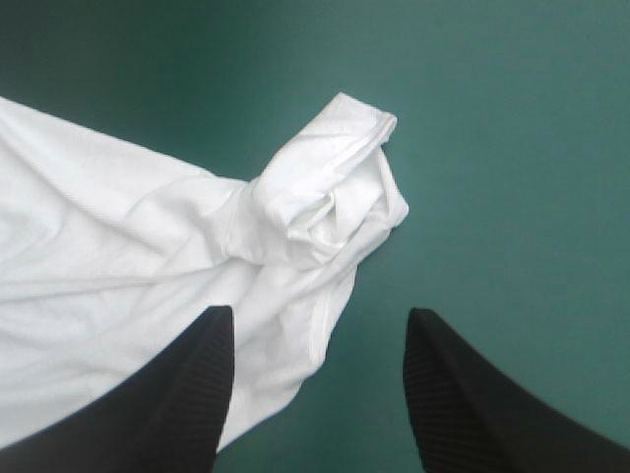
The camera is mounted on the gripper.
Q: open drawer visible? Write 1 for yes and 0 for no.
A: 0
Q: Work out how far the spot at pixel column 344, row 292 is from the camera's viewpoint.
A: 337 millimeters
